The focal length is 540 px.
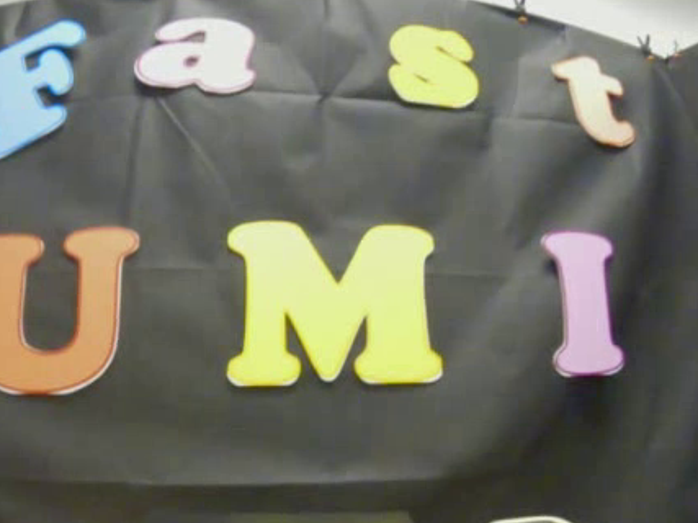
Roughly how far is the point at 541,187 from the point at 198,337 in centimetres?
74.8

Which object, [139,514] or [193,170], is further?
[193,170]

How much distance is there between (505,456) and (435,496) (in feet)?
0.476

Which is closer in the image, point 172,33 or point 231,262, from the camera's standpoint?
point 231,262

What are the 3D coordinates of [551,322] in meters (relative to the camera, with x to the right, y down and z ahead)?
(0.365, 0.108, 0.915)

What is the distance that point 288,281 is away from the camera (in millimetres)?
890

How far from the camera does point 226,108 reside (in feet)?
3.265

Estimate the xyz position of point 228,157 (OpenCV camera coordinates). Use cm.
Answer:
(-21.3, -22.8, 96.2)

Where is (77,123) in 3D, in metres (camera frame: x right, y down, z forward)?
(-0.504, -0.345, 0.930)

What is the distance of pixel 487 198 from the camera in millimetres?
1032

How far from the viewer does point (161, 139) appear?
3.101 ft

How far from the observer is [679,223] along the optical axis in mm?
1073

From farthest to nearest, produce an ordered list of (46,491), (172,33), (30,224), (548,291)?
(172,33) > (548,291) > (30,224) > (46,491)

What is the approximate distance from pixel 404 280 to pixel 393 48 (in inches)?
25.08

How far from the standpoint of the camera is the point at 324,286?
2.942 feet

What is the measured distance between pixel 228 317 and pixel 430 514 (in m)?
0.492

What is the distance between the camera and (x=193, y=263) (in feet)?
2.868

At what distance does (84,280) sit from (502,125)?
35.44 inches

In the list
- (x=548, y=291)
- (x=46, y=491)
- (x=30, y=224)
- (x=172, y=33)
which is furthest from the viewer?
(x=172, y=33)

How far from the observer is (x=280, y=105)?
3.348ft

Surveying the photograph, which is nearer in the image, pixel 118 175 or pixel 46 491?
pixel 46 491

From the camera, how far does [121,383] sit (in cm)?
76.0

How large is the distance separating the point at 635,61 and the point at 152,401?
155.5 cm
